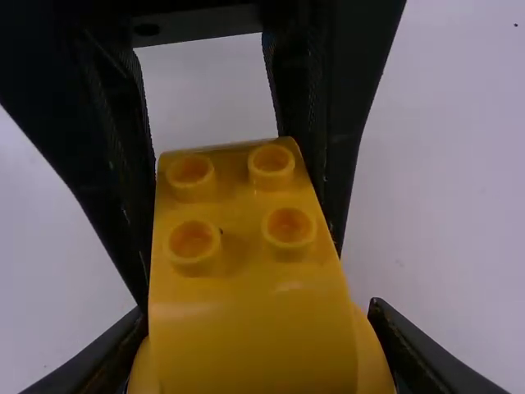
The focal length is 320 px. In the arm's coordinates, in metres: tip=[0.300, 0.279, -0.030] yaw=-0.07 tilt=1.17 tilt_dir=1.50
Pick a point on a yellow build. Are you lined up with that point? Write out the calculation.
Yellow build: at (254, 315)
Spot straight below the gripper: (265, 318)
Offset right in the image ~ -0.002 m
Offset up in the image ~ -0.014 m
Image right, in the arm's axes = (cos(yaw), sin(yaw)) = (cos(-0.07), sin(-0.07)) = (0.998, -0.070)
Image up, in the arm's axes = (-sin(yaw), cos(yaw)) = (0.070, 0.998)
Move = offset right * image right + offset up * image up = -0.002 * (0.998, -0.070) + (-0.014) * (0.070, 0.998) = (-0.003, -0.014) m
Goal = tip + move = (0.300, 0.279) + (-0.003, -0.014) = (0.297, 0.265) m
Distance to move = sqrt((-0.003)**2 + (-0.014)**2) = 0.014 m
Lined up (within 0.02 m)? 0.014 < 0.02, so yes
